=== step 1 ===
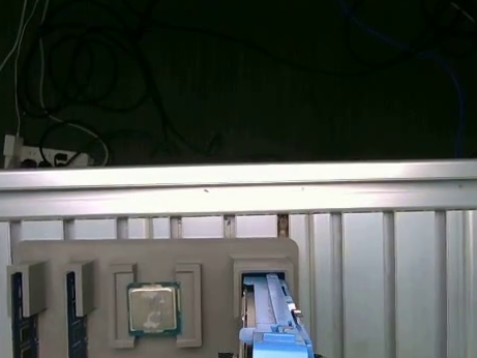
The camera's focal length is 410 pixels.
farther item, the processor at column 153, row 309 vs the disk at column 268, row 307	processor
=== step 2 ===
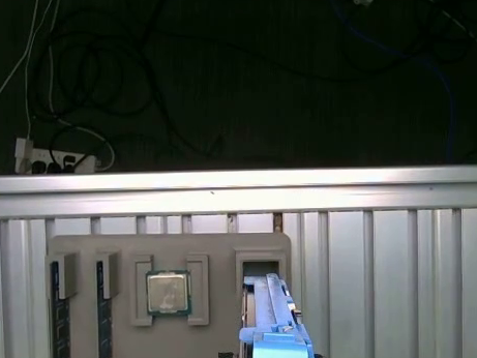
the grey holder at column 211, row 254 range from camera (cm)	35.0
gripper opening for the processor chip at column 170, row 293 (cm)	3.5
